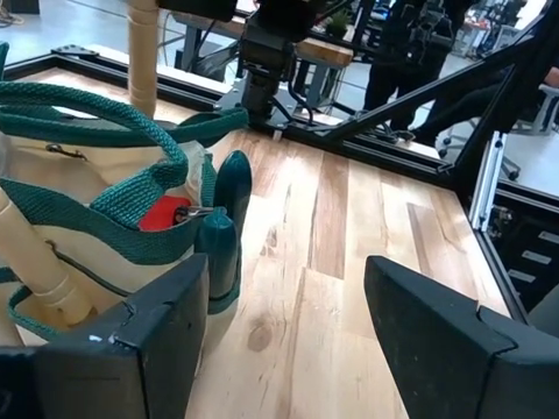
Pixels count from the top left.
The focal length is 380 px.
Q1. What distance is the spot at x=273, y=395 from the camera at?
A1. around 26.6 centimeters

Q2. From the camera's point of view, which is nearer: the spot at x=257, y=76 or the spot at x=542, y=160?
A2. the spot at x=257, y=76

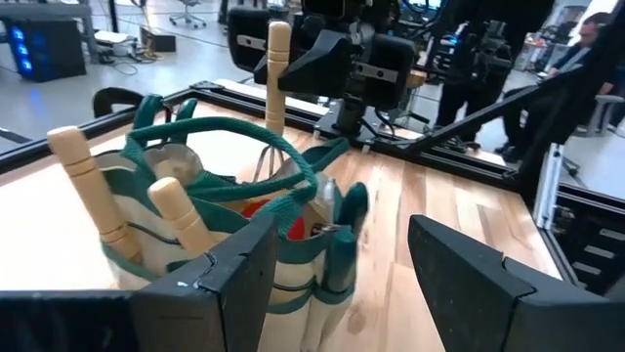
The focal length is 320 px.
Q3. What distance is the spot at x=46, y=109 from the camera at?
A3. around 240.8 centimeters

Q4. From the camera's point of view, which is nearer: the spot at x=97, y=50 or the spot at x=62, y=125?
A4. the spot at x=62, y=125

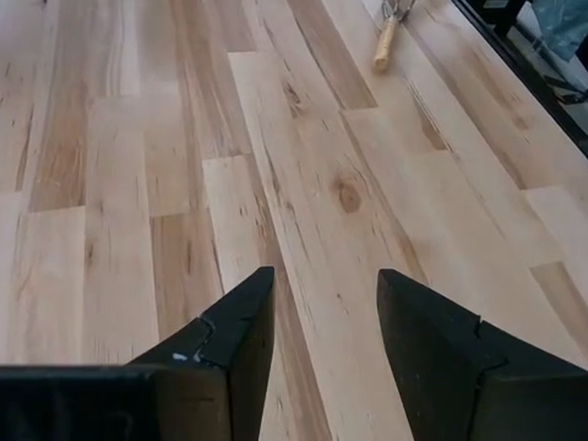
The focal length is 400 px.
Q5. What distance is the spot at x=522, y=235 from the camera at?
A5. around 31.8 centimeters

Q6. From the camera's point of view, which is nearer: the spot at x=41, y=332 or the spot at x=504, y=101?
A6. the spot at x=41, y=332

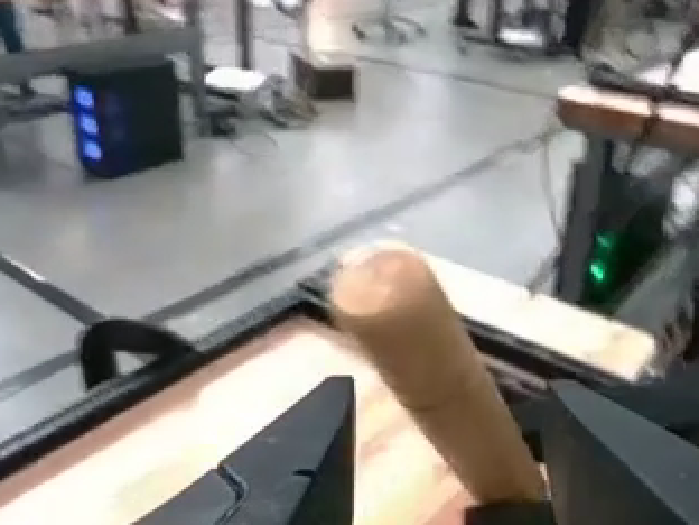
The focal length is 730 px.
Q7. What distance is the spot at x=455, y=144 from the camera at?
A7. around 423.9 centimeters

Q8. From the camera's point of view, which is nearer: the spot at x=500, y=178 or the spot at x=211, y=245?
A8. the spot at x=211, y=245

